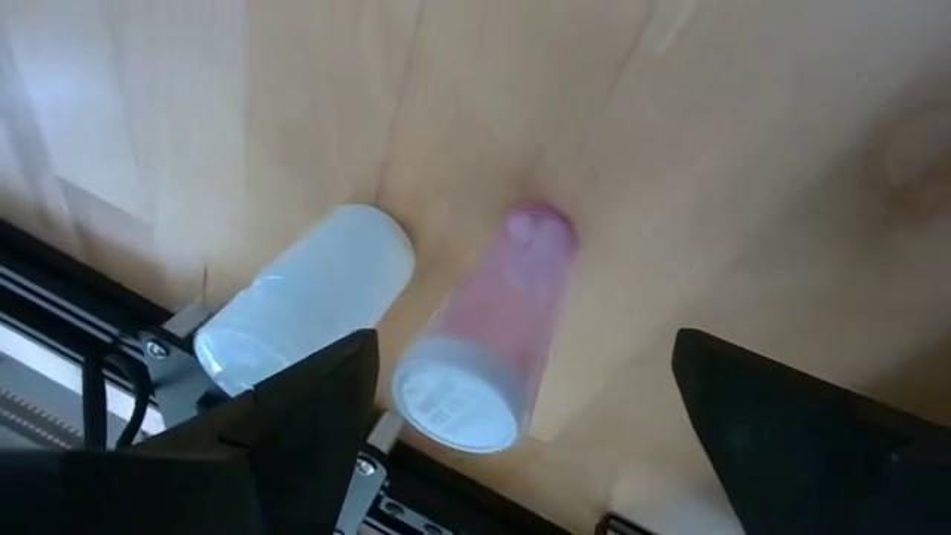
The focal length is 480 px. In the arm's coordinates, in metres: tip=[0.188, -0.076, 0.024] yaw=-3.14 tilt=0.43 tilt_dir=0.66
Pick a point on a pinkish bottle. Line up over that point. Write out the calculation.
Pinkish bottle: at (491, 349)
Spot straight below the gripper: (524, 356)
Gap right in the picture ~ -0.002 m
Gap up in the picture ~ 0.017 m
Picture right, in the arm's axes = (cos(yaw), sin(yaw)) = (cos(-3.14), sin(-3.14)) = (-1.000, -0.002)
Picture up, in the arm's axes = (-sin(yaw), cos(yaw)) = (0.002, -1.000)
Move = gap right * picture right + gap up * picture up = -0.002 * (-1.000, -0.002) + 0.017 * (0.002, -1.000) = (0.002, -0.017) m
New position = tip + move = (0.188, -0.076) + (0.002, -0.017) = (0.190, -0.093) m
Length of the move = sqrt(0.002**2 + (-0.017)**2) = 0.017 m
Lined up before moving (within 0.02 m)? 0.017 < 0.02, so yes
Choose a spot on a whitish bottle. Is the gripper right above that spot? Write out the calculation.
Whitish bottle: at (303, 297)
Spot straight below the gripper: (524, 356)
Gap right in the picture ~ -0.057 m
Gap up in the picture ~ 0.004 m
Picture right, in the arm's axes = (cos(yaw), sin(yaw)) = (cos(-3.14), sin(-3.14)) = (-1.000, -0.002)
Picture up, in the arm's axes = (-sin(yaw), cos(yaw)) = (0.002, -1.000)
Move = gap right * picture right + gap up * picture up = -0.057 * (-1.000, -0.002) + 0.004 * (0.002, -1.000) = (0.057, -0.004) m
New position = tip + move = (0.188, -0.076) + (0.057, -0.004) = (0.245, -0.080) m
Length of the move = sqrt(0.057**2 + (-0.004)**2) = 0.057 m
Lined up (within 0.02 m)? 0.057 >= 0.02, so no
